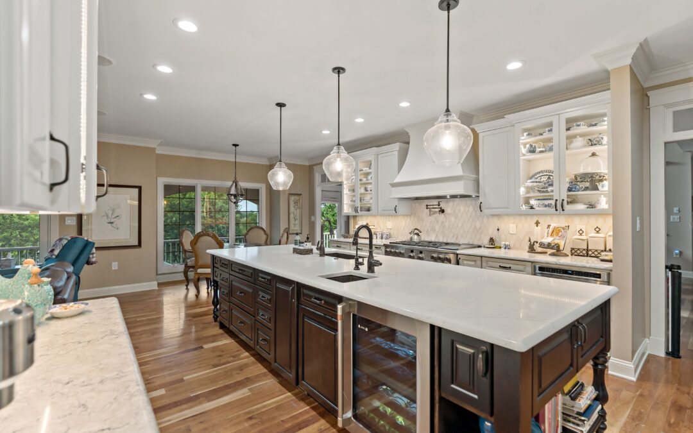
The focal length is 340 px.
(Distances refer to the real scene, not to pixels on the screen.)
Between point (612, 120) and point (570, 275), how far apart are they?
138 centimetres

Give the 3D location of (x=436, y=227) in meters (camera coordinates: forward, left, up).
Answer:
(5.14, -1.37, -0.17)

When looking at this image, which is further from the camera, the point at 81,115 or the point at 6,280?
the point at 6,280

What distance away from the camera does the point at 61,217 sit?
17.3 ft

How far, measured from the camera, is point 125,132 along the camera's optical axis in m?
5.35

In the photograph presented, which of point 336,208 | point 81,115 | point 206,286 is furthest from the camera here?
point 336,208

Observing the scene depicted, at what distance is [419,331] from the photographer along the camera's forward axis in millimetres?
1503

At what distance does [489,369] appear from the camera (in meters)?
1.27

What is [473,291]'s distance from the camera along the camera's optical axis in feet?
6.04

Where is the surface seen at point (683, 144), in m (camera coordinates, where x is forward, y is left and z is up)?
(3.01, -3.00, 0.64)

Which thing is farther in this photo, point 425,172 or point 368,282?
point 425,172

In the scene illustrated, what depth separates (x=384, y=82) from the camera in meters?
3.37

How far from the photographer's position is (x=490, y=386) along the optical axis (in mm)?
1270

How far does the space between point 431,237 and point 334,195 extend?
14.1 ft

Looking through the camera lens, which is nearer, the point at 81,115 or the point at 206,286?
the point at 81,115

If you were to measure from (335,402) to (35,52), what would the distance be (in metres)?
2.17

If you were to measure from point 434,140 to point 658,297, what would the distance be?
2.78m

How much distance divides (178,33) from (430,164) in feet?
10.7

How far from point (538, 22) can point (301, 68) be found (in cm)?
187

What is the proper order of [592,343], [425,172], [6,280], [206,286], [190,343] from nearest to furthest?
[6,280] → [592,343] → [190,343] → [425,172] → [206,286]

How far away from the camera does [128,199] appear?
575 cm

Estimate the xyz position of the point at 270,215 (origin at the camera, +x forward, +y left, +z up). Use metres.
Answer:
(7.90, 1.78, 0.02)

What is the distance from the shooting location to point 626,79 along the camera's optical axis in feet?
9.05
